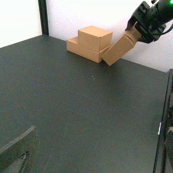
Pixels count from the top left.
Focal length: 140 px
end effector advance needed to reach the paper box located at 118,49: 17 inches
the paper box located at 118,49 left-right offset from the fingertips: 2 inches to the right
